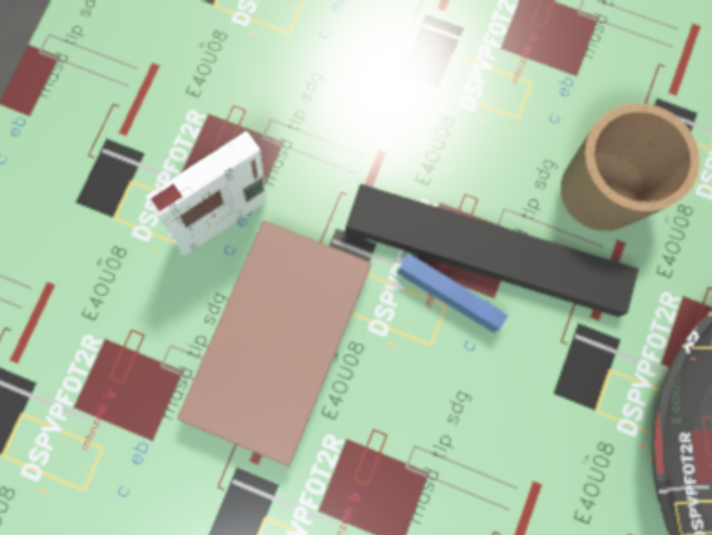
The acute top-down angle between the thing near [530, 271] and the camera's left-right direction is 17°.
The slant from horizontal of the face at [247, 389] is 0°.
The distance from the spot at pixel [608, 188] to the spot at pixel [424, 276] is 11 centimeters.
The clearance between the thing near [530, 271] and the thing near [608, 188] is 2 centimeters.
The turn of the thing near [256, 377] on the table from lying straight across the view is 69°.
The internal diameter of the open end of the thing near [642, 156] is 5 centimeters.
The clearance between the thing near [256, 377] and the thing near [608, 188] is 13 centimeters.
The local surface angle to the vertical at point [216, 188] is 1°.
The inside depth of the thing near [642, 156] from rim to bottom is 5 centimeters.
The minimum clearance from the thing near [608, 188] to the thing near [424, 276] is 8 centimeters.
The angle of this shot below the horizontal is 75°.
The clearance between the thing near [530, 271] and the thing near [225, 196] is 5 centimeters.
